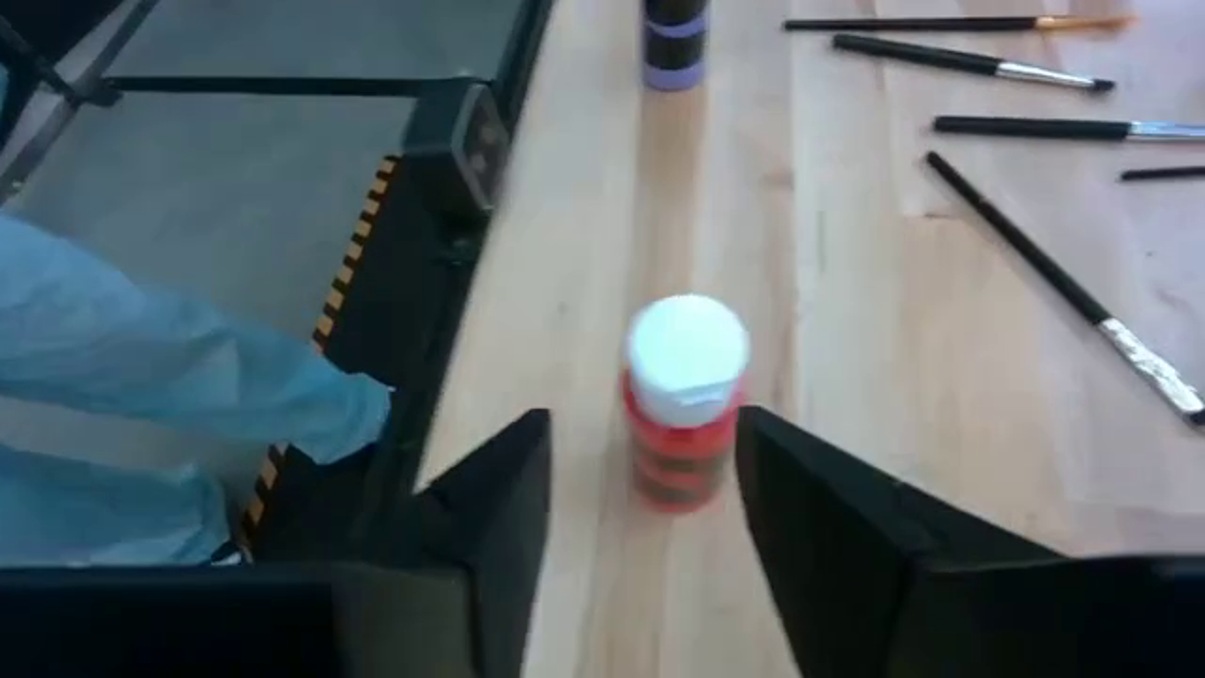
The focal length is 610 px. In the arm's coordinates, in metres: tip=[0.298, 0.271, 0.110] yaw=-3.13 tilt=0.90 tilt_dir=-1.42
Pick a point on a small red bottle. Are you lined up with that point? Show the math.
Small red bottle: pixel (682, 407)
Spot straight below the gripper: (687, 562)
Offset right in the picture ≈ 0.004 m
Offset up in the picture ≈ 0.019 m
Picture right, in the arm's axes = (cos(yaw), sin(yaw)) = (cos(-3.13), sin(-3.13)) = (-1.000, -0.012)
Picture up, in the arm's axes = (-sin(yaw), cos(yaw)) = (0.012, -1.000)
Move = offset right × picture right + offset up × picture up = 0.004 × (-1.000, -0.012) + 0.019 × (0.012, -1.000) = (-0.004, -0.019) m
Target = tip + move = (0.298, 0.271) + (-0.004, -0.019) = (0.294, 0.252) m
Length of the move = √((-0.004)² + (-0.019)²) = 0.019 m
Lined up (within 0.02 m)? 0.019 < 0.02, so yes
